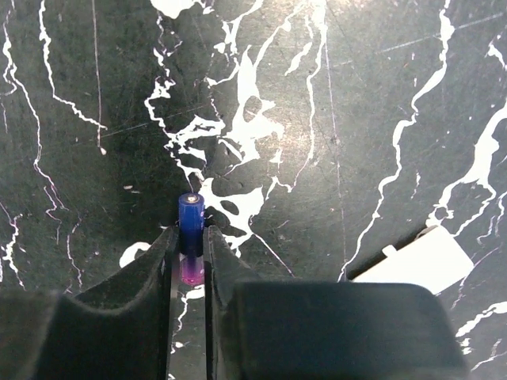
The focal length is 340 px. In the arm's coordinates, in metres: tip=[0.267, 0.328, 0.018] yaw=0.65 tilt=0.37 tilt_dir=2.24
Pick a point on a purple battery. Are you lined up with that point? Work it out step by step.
Purple battery: at (190, 218)
Spot straight below the gripper: (190, 230)
Gap right in the image ≈ 0.000 m
Gap up in the image ≈ 0.012 m
Image right, in the arm's axes = (cos(yaw), sin(yaw)) = (cos(0.65), sin(0.65)) = (0.796, 0.605)
Image up, in the arm's axes = (-sin(yaw), cos(yaw)) = (-0.605, 0.796)
Move = gap right × image right + gap up × image up = 0.000 × (0.796, 0.605) + 0.012 × (-0.605, 0.796) = (-0.007, 0.010) m
Goal = tip + move = (0.267, 0.328) + (-0.007, 0.010) = (0.260, 0.338) m
Length of the move = √((-0.007)² + 0.010²) = 0.012 m
Lined up (within 0.02 m)? 0.012 < 0.02, so yes
